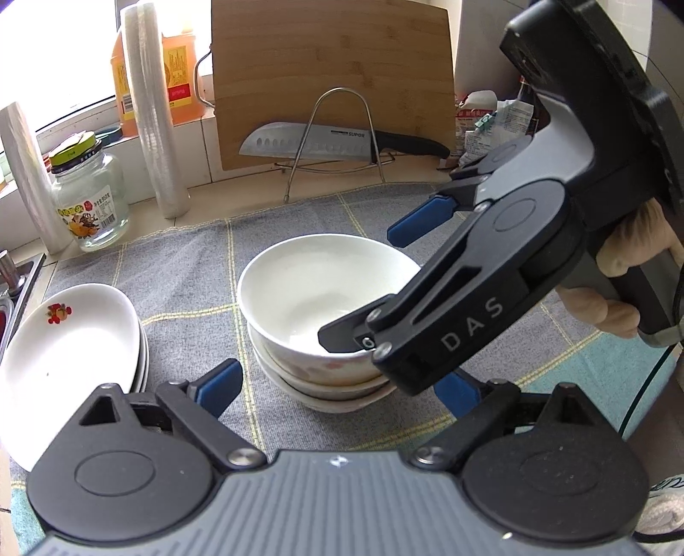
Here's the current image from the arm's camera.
Along the camera's viewing axis, the cloth at (193, 265) is 318 mm out.
The camera sees the spot at (558, 273) at a depth of 76 mm.
The Euclidean distance from the cloth at (193, 265) to the spot at (526, 385) measures 349 mm.
Looking at the spot at (475, 347) and the spot at (289, 324), the camera sits closer to the spot at (475, 347).
Weighing the spot at (526, 385) against the spot at (552, 104) for camera distance, the nearer is the spot at (552, 104).
The z-distance from the camera to the spot at (329, 143) is 389 mm.
